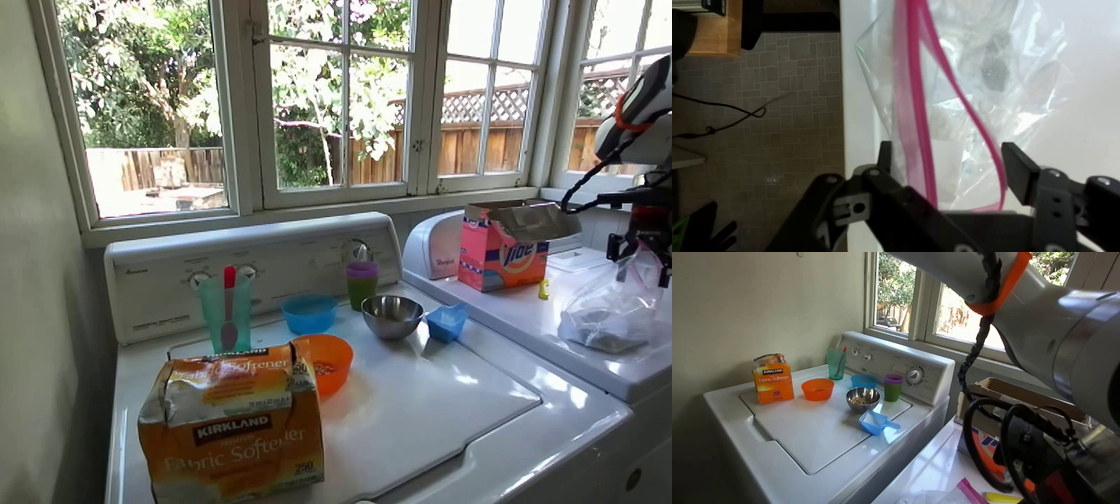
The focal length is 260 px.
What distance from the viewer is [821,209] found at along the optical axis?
0.307ft

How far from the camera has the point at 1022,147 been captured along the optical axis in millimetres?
240

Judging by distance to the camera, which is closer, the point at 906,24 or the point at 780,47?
the point at 906,24

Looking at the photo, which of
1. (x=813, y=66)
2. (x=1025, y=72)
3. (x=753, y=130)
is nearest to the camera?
(x=1025, y=72)

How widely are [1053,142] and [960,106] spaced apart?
0.09 m

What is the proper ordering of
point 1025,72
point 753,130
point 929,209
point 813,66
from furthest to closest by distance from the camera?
point 753,130 → point 813,66 → point 1025,72 → point 929,209

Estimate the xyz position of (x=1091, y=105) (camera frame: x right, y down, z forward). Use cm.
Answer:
(17.2, -1.9, 22.8)

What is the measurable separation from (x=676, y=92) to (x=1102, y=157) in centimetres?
185.0

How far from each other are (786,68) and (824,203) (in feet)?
4.36

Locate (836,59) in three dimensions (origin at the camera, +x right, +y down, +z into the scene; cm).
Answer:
(-29.1, -31.8, 121.6)

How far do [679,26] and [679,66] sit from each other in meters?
1.36

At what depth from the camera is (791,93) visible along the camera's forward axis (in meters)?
1.27

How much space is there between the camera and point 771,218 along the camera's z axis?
1320 mm

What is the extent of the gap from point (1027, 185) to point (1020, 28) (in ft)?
0.55

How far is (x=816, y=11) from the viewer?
3.713ft

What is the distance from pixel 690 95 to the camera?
4.601 ft

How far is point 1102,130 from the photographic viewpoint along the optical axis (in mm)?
227

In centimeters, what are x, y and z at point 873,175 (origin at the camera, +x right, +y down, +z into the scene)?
(-1.1, 2.2, 11.7)

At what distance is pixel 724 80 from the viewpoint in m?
1.36

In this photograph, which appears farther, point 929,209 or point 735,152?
point 735,152

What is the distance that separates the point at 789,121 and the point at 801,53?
1.124 feet

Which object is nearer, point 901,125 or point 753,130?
point 901,125

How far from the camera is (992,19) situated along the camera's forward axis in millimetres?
240
